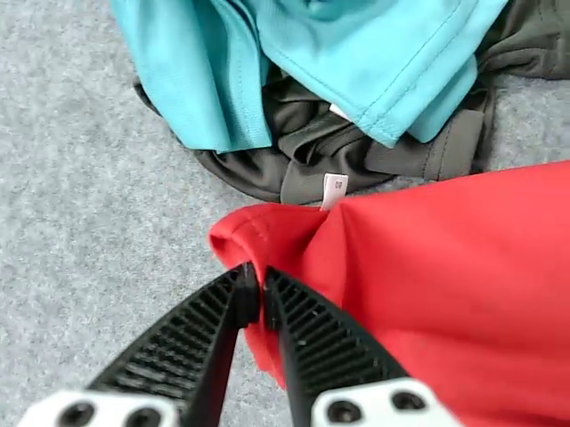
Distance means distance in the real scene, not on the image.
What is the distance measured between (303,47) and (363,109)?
0.040m

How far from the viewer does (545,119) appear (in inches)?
6.71

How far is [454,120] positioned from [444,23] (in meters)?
0.045

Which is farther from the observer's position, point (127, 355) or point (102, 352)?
point (102, 352)

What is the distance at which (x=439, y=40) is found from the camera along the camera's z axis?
15.6cm

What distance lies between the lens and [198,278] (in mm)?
220

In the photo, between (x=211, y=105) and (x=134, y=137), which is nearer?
(x=211, y=105)

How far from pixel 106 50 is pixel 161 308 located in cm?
18.4

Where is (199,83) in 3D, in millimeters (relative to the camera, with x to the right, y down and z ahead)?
(-36, -60, 194)

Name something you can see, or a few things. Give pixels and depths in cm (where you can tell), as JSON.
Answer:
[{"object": "dark shirt", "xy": [356, 155], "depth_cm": 19.3}, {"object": "red shirt", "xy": [444, 285]}]

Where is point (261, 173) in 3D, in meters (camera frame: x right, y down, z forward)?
(-0.007, -0.019, 0.212)

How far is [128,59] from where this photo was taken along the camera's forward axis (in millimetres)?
273

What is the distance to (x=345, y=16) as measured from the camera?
17.1cm

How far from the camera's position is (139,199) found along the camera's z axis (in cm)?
24.6

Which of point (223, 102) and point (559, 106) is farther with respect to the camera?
point (223, 102)

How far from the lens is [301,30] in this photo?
0.179 m

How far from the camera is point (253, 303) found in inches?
4.77

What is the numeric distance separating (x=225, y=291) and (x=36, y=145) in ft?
0.804
